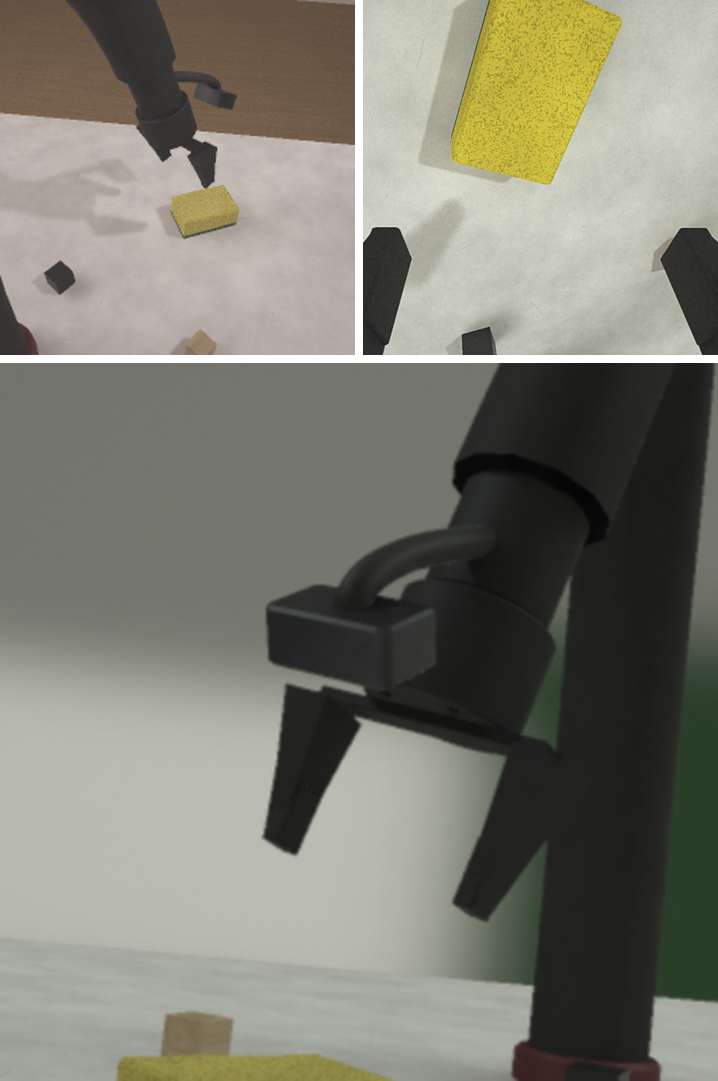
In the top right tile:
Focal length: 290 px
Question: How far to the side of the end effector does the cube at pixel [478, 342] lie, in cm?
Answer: 3.7 cm to the left.

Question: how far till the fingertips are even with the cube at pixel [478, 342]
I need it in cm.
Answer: ~4.0 cm.

